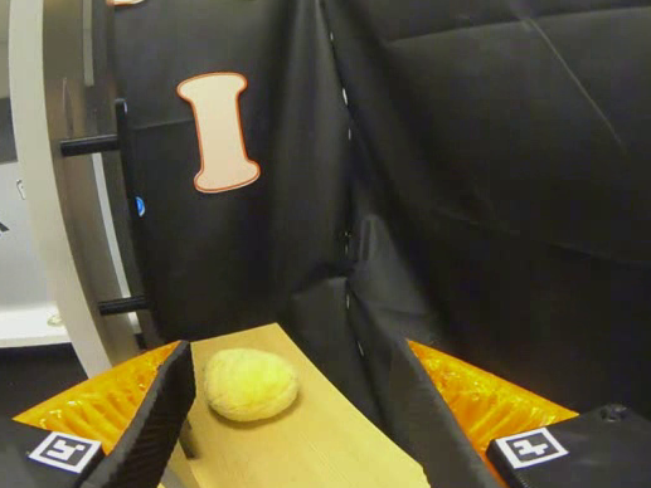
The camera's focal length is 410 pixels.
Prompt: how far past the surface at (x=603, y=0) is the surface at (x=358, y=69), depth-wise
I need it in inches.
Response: 19.8 in

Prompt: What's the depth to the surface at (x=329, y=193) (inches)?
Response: 39.5 in

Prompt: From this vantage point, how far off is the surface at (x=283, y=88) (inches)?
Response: 36.3 in

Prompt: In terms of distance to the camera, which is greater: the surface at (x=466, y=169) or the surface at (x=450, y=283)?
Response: the surface at (x=450, y=283)

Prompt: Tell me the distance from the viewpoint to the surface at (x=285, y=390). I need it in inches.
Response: 26.8 in

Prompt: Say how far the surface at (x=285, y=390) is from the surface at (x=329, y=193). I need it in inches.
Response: 21.9 in

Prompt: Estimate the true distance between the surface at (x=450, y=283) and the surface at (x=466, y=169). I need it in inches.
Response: 11.2 in

